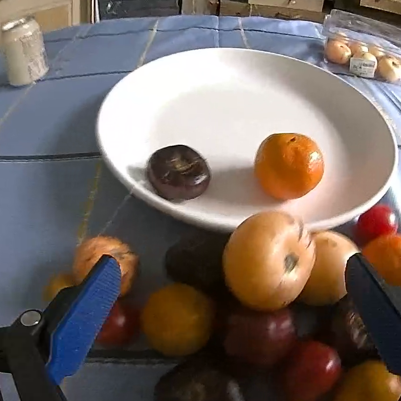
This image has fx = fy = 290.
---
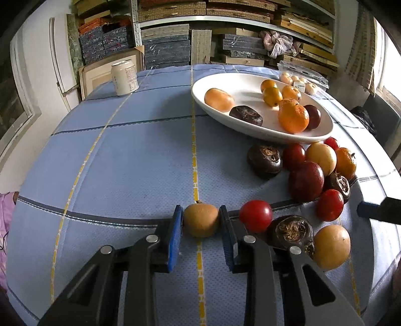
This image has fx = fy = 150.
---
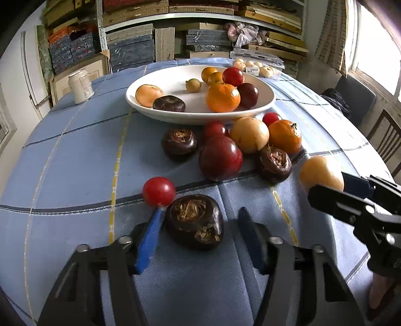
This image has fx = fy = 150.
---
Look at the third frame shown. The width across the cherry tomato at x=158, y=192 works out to 0.03 meters.
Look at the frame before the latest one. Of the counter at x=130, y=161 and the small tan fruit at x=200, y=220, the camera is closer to the small tan fruit.
